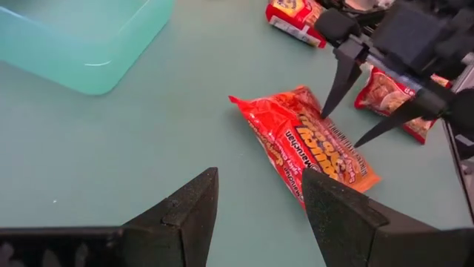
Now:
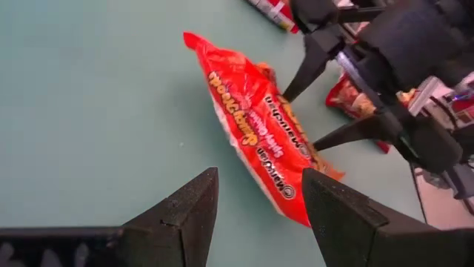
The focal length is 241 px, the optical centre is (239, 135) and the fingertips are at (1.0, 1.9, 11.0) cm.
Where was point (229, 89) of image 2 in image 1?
[259, 130]
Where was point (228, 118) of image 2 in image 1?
[264, 145]
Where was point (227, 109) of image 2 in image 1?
[262, 140]
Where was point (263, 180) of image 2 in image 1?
[291, 189]
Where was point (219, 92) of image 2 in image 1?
[254, 131]
